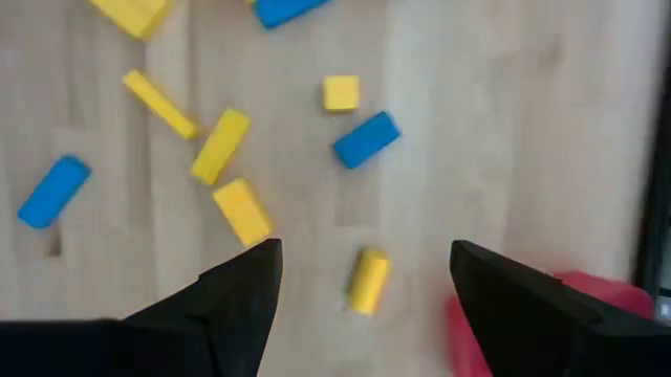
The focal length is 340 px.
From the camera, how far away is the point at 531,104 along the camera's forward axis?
359 millimetres

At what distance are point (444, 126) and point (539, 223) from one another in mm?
157

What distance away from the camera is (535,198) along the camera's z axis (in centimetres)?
37.4

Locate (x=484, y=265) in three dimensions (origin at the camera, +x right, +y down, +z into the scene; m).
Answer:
(0.037, 0.019, 0.084)

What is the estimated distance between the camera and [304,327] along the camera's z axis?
0.38 meters

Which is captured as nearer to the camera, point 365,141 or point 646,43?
point 365,141

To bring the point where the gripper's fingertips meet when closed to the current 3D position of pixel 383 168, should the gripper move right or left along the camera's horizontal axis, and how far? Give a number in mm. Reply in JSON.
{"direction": "right", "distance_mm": 39}

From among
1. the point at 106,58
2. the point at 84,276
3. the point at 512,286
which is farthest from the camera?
the point at 84,276

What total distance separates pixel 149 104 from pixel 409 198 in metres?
0.27

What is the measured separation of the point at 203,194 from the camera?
34.9cm

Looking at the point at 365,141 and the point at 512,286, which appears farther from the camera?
the point at 365,141

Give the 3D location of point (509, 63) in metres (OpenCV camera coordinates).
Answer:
(0.181, -0.133, 0.352)

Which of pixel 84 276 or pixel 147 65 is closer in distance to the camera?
pixel 147 65

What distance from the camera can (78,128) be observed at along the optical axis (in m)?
0.33

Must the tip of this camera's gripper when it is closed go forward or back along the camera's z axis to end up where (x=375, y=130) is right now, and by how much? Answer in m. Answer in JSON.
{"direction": "forward", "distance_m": 0.215}

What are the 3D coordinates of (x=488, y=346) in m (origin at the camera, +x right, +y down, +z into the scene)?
(0.039, 0.040, 0.086)

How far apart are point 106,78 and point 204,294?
35.3cm

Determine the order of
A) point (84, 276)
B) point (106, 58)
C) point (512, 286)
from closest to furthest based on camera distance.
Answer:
point (512, 286), point (106, 58), point (84, 276)

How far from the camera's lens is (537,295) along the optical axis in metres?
0.07

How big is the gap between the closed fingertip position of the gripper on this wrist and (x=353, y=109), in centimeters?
23.5

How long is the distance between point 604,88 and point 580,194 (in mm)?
117

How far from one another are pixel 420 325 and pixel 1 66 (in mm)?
500

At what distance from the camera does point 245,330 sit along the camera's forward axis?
7.4cm

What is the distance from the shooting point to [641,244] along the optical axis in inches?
15.18

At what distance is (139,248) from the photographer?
352mm

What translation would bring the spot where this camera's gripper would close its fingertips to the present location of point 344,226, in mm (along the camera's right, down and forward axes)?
(-2, 20, 254)

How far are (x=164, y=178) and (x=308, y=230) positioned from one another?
0.516 feet
